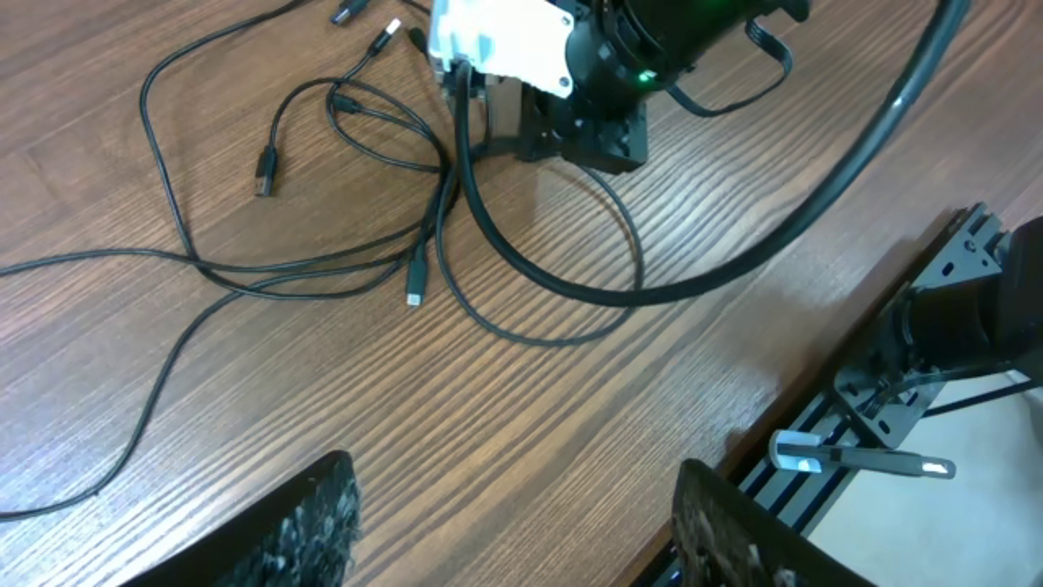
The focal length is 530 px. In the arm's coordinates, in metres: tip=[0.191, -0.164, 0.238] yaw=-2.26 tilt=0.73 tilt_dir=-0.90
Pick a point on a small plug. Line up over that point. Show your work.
Small plug: pixel (269, 157)
Where the gripper would land: (446, 444)
Gap right in the image ≈ -0.125 m
Gap up in the image ≈ 0.181 m
Image right, in the arm's axes = (cos(yaw), sin(yaw)) = (cos(-2.26), sin(-2.26)) = (-0.636, -0.772)
Image up, in the arm's axes = (-sin(yaw), cos(yaw)) = (0.772, -0.636)
Move = gap right · image right + gap up · image up = -0.125 · (-0.636, -0.772) + 0.181 · (0.772, -0.636) = (0.219, -0.019) m
New position = tip + move = (0.191, -0.164) + (0.219, -0.019) = (0.410, -0.183) m
Distance to move = √(0.219² + (-0.019)²) = 0.220 m
Lined up before moving (within 0.02 m)? 0.220 ≥ 0.02, so no
